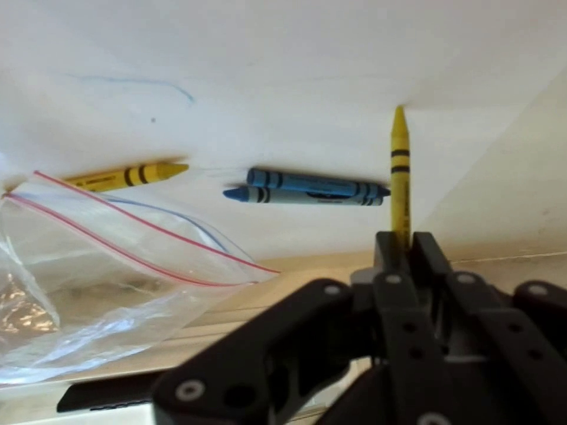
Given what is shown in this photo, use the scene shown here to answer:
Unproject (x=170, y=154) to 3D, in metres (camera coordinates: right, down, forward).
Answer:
(-0.049, -0.025, 0.193)

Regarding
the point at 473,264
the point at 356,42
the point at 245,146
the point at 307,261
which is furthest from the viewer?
the point at 473,264

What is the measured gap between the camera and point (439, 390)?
0.241 feet

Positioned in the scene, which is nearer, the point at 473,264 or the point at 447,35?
the point at 447,35

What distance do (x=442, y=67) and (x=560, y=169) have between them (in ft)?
0.48

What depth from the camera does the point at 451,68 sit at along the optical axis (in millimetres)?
155

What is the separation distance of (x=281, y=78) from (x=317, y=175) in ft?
0.26

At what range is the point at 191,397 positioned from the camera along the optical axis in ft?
0.28

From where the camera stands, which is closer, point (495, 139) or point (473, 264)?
point (495, 139)

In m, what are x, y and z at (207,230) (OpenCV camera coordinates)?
(-0.047, 0.011, 0.277)

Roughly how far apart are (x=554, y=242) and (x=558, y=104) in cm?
27.2

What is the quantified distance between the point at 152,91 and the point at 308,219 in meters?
0.15

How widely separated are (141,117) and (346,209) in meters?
0.14

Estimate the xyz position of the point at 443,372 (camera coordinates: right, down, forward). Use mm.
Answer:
(30, 30, 79)

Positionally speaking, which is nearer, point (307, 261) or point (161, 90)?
point (161, 90)

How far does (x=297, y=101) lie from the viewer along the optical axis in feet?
0.55

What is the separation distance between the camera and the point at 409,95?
0.17 m

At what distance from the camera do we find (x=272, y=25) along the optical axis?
0.430 feet

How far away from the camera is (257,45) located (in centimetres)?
13.8

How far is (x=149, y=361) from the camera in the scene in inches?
12.43

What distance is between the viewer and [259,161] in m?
0.21

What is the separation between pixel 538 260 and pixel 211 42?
1.432 feet

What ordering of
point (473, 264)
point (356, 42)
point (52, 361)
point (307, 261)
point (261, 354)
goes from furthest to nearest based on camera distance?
1. point (473, 264)
2. point (307, 261)
3. point (52, 361)
4. point (356, 42)
5. point (261, 354)
